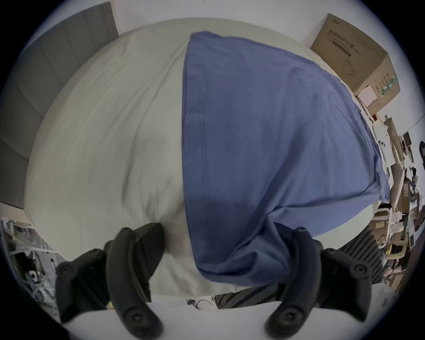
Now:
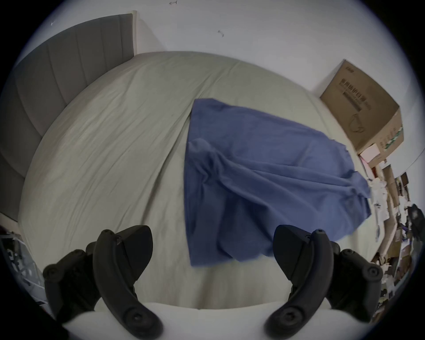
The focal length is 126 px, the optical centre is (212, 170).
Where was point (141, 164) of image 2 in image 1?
[152, 67]
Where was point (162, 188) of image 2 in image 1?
[172, 72]
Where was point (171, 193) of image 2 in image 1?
[181, 73]
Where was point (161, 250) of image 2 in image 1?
[174, 107]
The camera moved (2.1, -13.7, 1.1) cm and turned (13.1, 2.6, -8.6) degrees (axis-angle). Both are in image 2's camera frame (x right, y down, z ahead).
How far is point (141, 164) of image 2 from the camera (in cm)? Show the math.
Match in image 1: (152, 67)
Lens distortion: too large to triangulate
Depth by eye ≈ 16.5 cm
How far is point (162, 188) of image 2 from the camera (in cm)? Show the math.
Match in image 1: (172, 72)
Lens distortion: too large to triangulate
Depth by eye ≈ 15.6 cm
